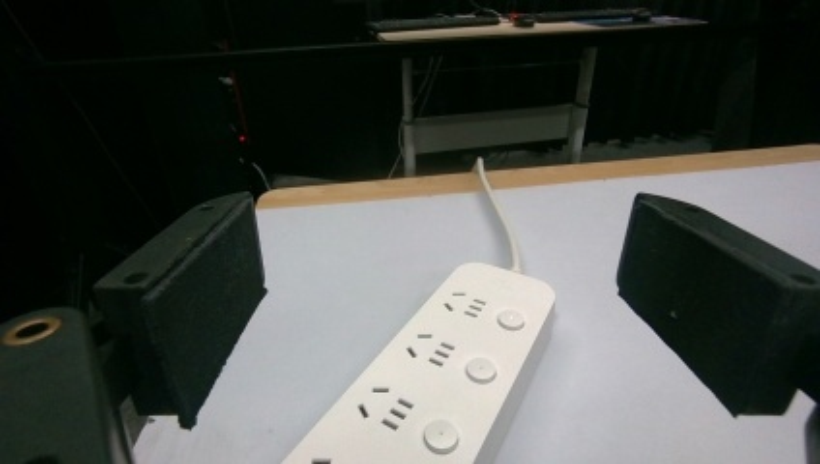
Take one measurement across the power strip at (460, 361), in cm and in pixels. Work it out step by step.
Real size ≈ 7.0 cm
Opposite edges: (404, 326), (515, 397)
Size in pixels = √((515 - 404)² + (397 - 326)²) = 132 px
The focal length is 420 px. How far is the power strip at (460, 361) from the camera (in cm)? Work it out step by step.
Depth = focal length · real size / size in pixels = 420 · 7.0 / 132 = 22.3 cm
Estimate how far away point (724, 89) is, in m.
1.442
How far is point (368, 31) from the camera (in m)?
1.401
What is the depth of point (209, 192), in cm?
145.4
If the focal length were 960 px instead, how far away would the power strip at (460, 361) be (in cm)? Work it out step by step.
Depth = focal length · real size / size in pixels = 960 · 7.0 / 132 = 50.9 cm
